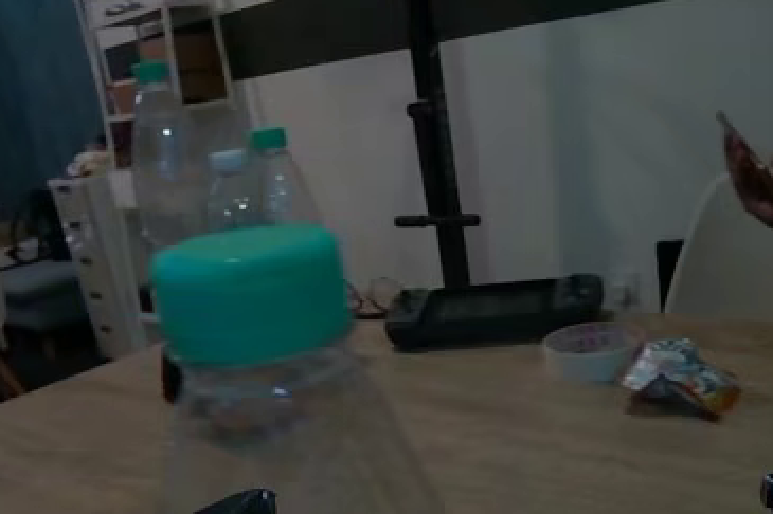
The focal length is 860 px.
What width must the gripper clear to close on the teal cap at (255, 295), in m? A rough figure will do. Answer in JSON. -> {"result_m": 0.03}
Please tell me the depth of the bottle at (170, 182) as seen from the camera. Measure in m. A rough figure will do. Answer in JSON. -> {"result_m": 0.69}
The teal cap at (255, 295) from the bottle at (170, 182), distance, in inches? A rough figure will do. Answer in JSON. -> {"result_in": 24}
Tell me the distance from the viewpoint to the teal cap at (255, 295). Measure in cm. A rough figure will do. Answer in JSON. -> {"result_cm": 12}
